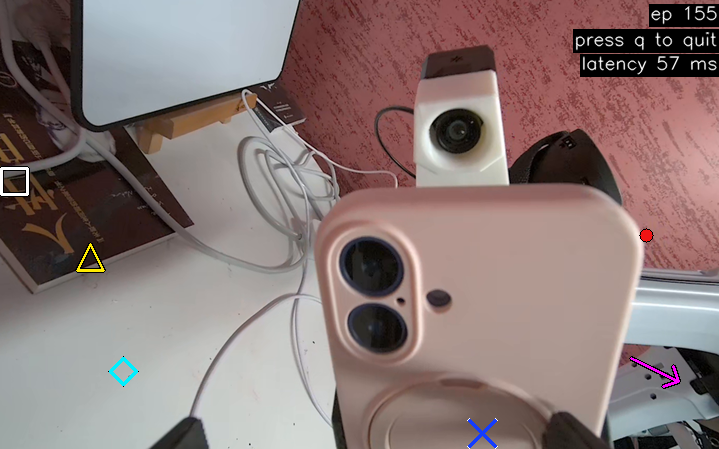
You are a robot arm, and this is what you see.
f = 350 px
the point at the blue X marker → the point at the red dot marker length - 704 millimeters
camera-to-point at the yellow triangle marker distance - 286 millimeters
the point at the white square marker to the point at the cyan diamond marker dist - 154 millimeters
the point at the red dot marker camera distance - 605 millimeters
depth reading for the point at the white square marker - 274 millimeters
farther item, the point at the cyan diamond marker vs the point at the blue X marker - The point at the cyan diamond marker
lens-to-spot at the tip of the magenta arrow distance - 335 millimeters
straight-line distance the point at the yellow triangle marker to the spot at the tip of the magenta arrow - 550 millimeters
